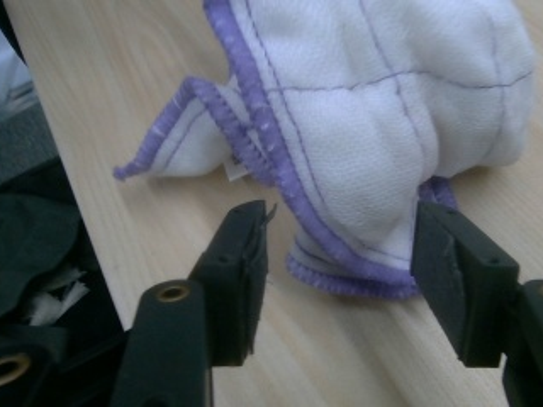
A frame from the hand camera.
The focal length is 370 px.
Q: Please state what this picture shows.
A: The picture shows a white cloth with purple stitched edging lying bunched up on a light wooden surface, with the dark jaws of a gripper in the foreground.
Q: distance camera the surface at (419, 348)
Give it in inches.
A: 4.8 inches
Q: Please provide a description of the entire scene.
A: A crumpled white cloth with purple edging and purple stitched lines rests on a light wood-grain surface. Two black gripper jaws extend into view from the bottom of the picture, on either side of the lower part of the cloth. Beyond the edge of the surface, on the left, there are dark and grey items that are difficult to identify.
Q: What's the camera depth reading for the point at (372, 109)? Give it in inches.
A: 4.6 inches
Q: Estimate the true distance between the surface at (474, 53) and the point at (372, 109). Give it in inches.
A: 1.5 inches
